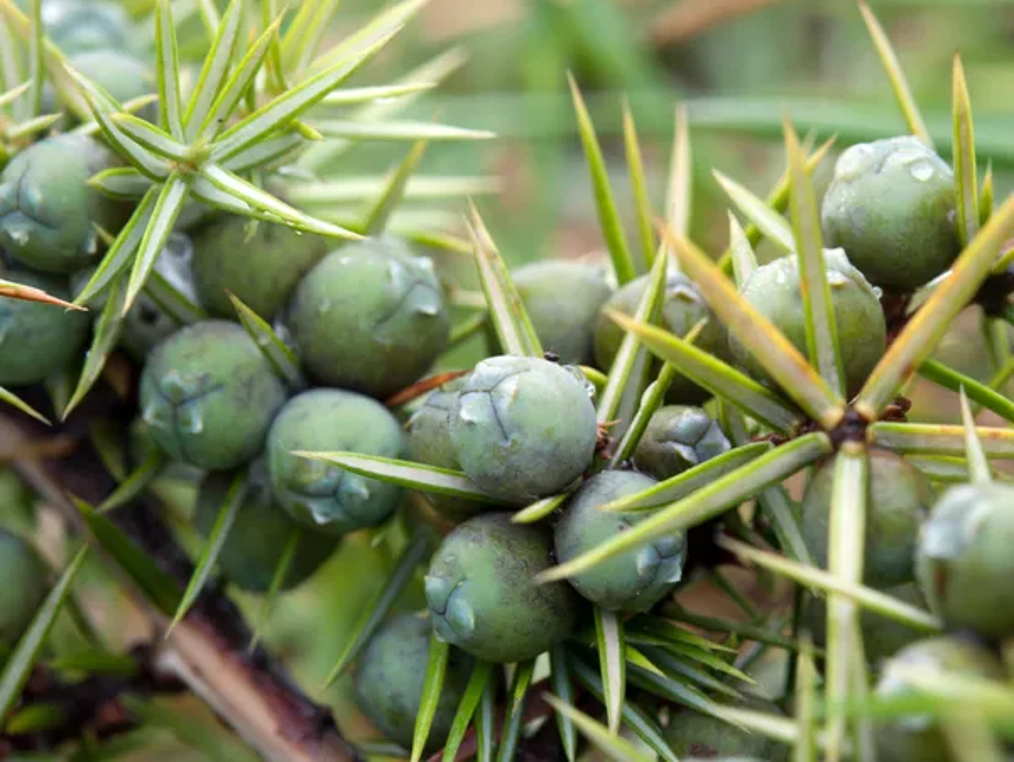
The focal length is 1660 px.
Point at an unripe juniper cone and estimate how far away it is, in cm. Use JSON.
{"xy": [369, 318], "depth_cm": 7.7}
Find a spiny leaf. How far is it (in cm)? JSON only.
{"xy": [700, 504], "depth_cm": 6.1}
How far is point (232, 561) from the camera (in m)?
0.082
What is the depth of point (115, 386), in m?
0.084
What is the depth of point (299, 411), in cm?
7.6
